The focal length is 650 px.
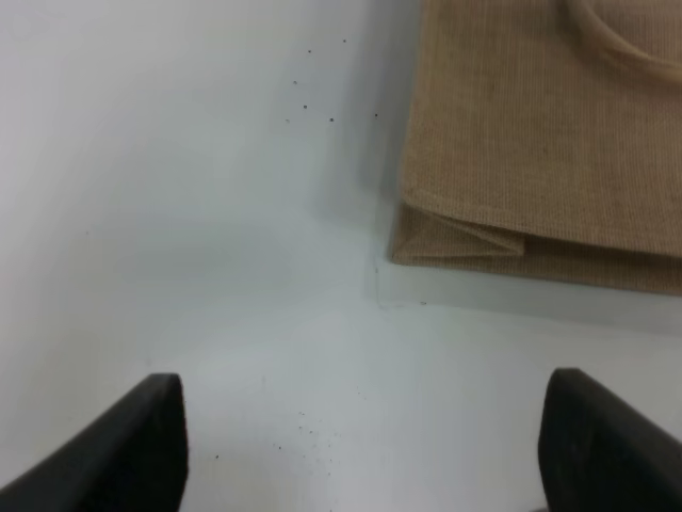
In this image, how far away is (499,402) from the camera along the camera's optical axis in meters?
0.367

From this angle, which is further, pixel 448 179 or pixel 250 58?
pixel 250 58

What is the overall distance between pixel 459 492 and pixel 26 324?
10.64 inches

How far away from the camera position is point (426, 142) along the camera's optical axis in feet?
1.288

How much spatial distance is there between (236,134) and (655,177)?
284mm

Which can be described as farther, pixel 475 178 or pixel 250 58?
pixel 250 58

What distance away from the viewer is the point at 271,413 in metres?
0.364

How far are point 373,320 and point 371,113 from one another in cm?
17.4

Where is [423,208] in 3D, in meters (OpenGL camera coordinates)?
(0.047, 0.025, -0.361)

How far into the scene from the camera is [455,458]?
35.0cm

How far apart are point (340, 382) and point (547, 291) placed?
0.142 metres

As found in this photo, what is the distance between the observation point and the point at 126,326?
394 mm

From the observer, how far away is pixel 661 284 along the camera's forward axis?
39.4 cm

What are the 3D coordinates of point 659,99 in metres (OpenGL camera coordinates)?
(0.209, 0.100, -0.429)

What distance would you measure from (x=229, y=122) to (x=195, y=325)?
16.9 centimetres

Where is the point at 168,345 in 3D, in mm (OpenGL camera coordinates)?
(-102, -55, -387)

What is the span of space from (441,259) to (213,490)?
191 millimetres

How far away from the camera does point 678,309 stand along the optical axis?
1.306 feet

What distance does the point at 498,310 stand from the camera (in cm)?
39.8

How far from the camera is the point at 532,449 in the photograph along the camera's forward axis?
0.352 meters
